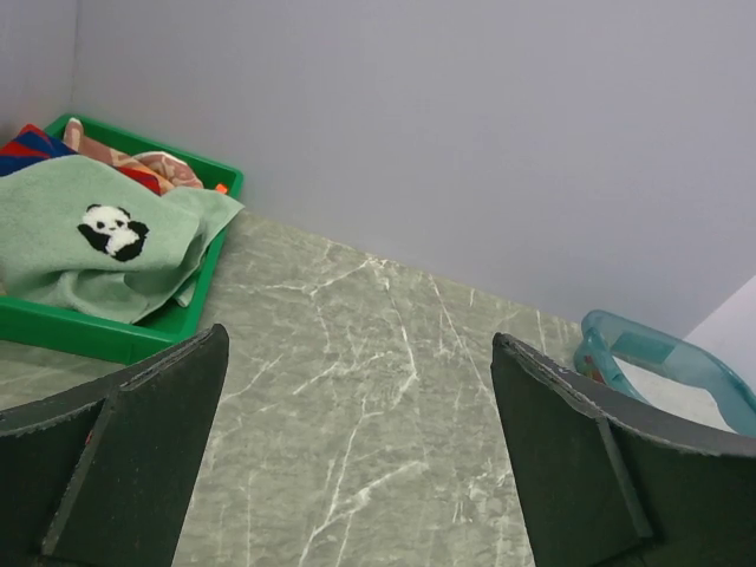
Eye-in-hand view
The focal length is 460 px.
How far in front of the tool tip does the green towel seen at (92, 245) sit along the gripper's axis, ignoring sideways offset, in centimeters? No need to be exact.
Estimated 22 cm.
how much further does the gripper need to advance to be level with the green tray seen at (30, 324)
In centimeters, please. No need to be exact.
Looks like 14 cm.
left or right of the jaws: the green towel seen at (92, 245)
I'm going with left.
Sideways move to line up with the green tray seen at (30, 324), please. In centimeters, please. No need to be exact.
Probably 30 cm to the left.
